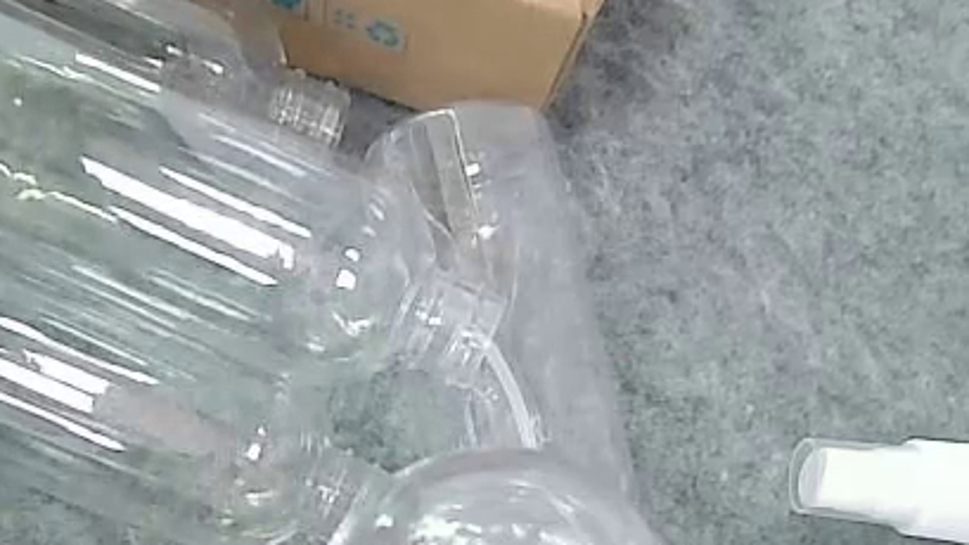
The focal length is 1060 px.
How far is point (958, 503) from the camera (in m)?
0.237
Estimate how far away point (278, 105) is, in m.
0.240
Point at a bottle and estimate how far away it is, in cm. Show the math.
Pixel: (20, 368)
Endpoints: (44, 488), (125, 293)
Size in the image = sqrt((125 - 44)^2 + (488 - 293)^2) = 211 px
Physical size: about 4.5 cm
Depth = focal length * physical size / size in the image = 1060 * 4.5 / 211 = 22.6 cm
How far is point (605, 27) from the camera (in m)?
0.277
